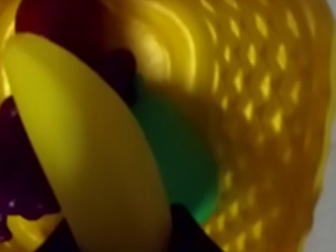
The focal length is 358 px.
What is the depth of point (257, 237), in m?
0.179
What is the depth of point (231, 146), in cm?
20.0
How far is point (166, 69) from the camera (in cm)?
21.5
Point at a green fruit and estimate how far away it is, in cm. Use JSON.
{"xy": [176, 157], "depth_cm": 18.4}
